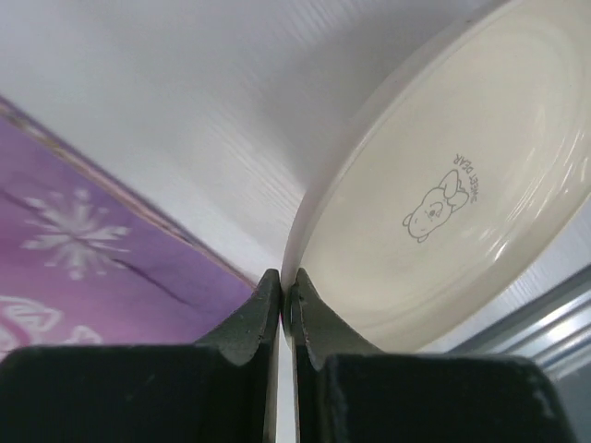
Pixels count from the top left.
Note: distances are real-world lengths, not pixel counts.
The estimated distance from point <217, 203> to point <157, 61> is 3.9 inches.
Point <304, 164> lies at a distance from point <390, 269> of about 4.0 inches.
The photo places point <57, 152> at a depth of 9.3 inches.
In camera coordinates, point <390, 269> has a depth of 7.4 inches.
The photo places point <155, 122> at a depth of 9.2 inches.
Between point <304, 164> and point <157, 61>, the one closer to the camera is point <157, 61>.
A straight line from point <57, 152> to point <28, 78> would be 1.8 inches long.
The camera sees point <217, 203> at a depth of 10.3 inches.
